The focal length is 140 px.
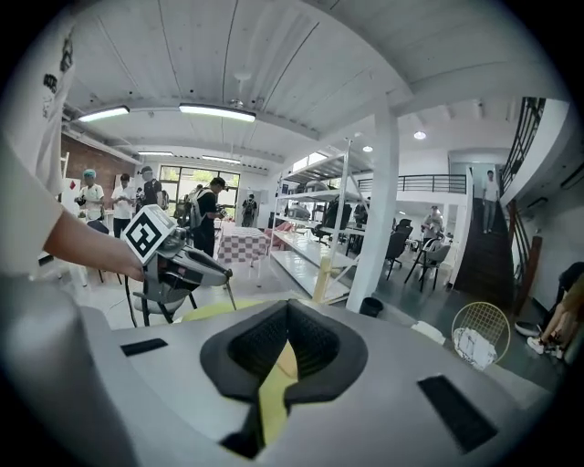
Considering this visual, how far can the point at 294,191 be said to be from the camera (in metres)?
2.581

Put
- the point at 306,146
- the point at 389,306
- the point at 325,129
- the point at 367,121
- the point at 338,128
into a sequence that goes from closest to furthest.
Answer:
the point at 389,306 → the point at 367,121 → the point at 338,128 → the point at 325,129 → the point at 306,146

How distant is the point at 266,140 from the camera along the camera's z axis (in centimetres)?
299.9

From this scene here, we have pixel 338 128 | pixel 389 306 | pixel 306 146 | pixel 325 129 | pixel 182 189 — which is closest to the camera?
pixel 389 306

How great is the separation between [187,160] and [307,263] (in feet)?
17.799

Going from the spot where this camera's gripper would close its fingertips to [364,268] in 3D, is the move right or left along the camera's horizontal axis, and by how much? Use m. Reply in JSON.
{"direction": "right", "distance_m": 0.859}

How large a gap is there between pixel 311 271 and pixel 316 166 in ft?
5.746

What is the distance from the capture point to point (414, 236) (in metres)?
5.761

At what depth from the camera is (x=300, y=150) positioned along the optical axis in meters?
3.119

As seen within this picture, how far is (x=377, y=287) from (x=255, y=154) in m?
4.262

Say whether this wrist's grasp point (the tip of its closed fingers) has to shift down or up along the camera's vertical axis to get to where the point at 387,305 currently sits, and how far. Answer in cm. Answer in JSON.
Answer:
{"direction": "down", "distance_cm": 80.4}

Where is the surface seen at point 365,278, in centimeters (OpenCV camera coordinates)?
(86.1, 55.8, 145.9)

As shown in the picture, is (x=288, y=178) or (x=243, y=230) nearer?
(x=243, y=230)

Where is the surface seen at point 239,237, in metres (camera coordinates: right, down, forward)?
(-0.659, 0.082, 1.673)

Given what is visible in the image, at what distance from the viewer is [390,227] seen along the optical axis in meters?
1.410

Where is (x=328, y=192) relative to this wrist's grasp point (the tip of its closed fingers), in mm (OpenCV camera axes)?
(421, -481, 1378)

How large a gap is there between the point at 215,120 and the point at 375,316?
162.71 inches

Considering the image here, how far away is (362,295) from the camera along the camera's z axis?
1459mm

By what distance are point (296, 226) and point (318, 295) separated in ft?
10.856

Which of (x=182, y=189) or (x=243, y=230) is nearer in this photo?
(x=243, y=230)

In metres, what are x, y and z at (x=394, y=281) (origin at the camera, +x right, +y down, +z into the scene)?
(1.696, 0.832, 1.898)

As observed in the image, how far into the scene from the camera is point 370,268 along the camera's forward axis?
141.2cm

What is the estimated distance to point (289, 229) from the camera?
3555mm

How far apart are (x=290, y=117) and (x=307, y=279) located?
2814mm

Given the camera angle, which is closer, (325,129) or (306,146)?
(325,129)

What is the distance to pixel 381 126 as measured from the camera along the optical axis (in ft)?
4.055

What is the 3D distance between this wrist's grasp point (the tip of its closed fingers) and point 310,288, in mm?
1894
